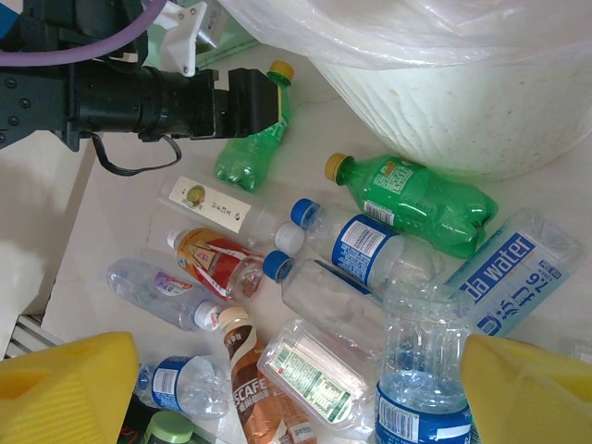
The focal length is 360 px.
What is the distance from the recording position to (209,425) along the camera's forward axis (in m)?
0.418

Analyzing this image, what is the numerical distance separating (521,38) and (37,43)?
0.894ft

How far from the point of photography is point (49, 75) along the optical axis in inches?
9.32

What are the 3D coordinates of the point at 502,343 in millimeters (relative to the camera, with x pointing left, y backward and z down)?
(-49, -84, 28)

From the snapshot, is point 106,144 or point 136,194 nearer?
point 136,194

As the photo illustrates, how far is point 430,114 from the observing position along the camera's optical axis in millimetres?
213

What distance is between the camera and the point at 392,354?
24.8cm

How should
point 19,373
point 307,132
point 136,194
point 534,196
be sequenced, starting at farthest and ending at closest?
point 136,194
point 307,132
point 534,196
point 19,373

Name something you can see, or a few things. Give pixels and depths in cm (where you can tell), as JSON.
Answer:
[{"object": "clear blue-labelled bottle", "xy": [425, 371]}, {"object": "bin", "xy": [481, 112], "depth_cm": 20.2}]

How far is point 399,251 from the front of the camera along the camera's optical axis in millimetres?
306

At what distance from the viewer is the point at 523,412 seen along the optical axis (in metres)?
0.070

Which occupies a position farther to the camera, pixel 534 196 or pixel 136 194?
pixel 136 194

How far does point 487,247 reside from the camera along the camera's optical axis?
277 mm

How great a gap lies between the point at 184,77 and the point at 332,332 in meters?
0.261

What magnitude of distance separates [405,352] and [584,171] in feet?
0.726

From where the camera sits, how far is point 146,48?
0.892ft

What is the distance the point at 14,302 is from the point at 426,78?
0.766 m

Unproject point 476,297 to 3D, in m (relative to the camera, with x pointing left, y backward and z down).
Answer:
(-0.136, -0.268, 0.056)
